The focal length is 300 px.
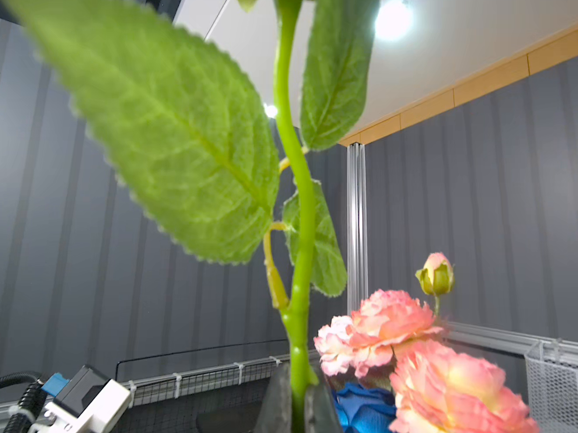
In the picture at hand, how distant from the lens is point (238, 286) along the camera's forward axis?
659 millimetres

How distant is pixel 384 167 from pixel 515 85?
340 millimetres

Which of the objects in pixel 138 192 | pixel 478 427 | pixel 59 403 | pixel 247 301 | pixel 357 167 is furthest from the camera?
pixel 357 167

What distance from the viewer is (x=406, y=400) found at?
0.180 meters

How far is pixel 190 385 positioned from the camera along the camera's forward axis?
22.10 inches

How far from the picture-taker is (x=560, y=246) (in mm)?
501

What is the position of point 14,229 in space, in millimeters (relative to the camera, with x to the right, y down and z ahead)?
(-417, 18, 465)

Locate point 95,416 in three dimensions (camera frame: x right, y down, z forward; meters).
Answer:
(-0.150, 0.146, 0.236)

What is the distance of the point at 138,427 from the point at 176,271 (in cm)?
25.1

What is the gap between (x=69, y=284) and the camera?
49.6cm

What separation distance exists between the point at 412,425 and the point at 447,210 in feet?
1.982

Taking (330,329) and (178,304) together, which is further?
(178,304)

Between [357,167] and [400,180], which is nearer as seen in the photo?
[400,180]

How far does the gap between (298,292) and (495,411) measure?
0.517 feet

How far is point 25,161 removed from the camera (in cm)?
48.1

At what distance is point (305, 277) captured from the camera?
8.1 cm

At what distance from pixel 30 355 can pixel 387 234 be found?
765 millimetres

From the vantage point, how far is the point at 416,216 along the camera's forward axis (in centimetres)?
73.9

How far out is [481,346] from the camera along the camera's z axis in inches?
23.09

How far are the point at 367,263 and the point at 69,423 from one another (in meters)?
0.736

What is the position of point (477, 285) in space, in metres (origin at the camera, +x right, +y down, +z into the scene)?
(0.399, 0.136, 0.605)

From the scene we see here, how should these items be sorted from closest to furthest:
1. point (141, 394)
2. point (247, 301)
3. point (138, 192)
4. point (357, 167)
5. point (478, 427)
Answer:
1. point (138, 192)
2. point (478, 427)
3. point (141, 394)
4. point (247, 301)
5. point (357, 167)
